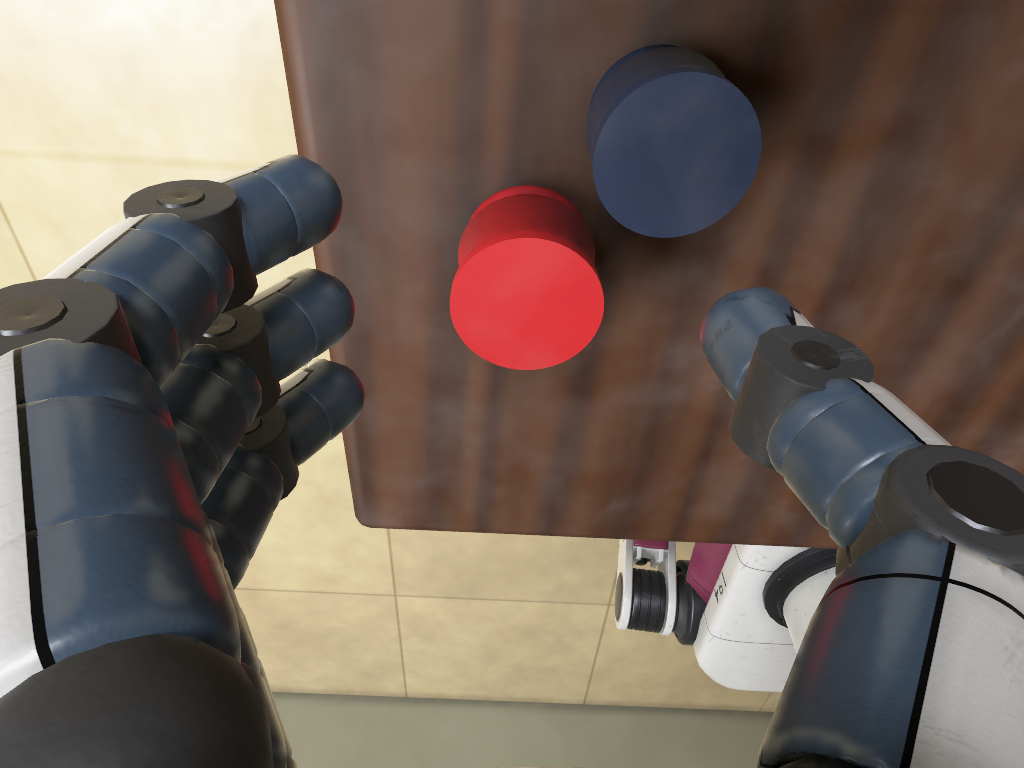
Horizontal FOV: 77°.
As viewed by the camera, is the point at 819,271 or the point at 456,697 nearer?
the point at 819,271

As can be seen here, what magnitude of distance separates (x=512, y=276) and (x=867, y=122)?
0.517ft

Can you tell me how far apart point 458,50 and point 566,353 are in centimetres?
12.4

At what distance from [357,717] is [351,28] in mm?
2286

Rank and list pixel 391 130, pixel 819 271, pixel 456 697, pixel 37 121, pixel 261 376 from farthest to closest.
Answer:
pixel 456 697 → pixel 37 121 → pixel 819 271 → pixel 391 130 → pixel 261 376

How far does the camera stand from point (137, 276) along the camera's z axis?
81 mm

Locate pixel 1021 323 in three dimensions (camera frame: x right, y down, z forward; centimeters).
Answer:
(25.1, -3.0, 31.7)

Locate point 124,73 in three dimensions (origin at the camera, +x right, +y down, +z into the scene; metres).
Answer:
(-0.578, -0.463, 0.962)

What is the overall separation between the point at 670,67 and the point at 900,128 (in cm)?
11.1

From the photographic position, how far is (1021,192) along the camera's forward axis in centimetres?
27.6

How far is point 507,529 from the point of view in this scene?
423 millimetres

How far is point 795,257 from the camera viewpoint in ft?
0.97

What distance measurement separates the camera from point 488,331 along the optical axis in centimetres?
25.8

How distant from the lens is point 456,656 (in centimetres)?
200.3

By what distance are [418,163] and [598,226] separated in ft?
0.27

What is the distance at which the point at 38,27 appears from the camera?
0.93 metres

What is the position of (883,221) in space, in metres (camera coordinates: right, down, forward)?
(0.164, -0.072, 0.285)

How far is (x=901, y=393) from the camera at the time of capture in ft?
1.14

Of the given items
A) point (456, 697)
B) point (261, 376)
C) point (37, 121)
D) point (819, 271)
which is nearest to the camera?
point (261, 376)

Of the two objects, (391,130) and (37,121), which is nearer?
(391,130)

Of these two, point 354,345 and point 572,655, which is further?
point 572,655

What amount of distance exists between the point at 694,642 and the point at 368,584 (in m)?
1.07

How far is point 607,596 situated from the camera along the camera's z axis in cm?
178.7
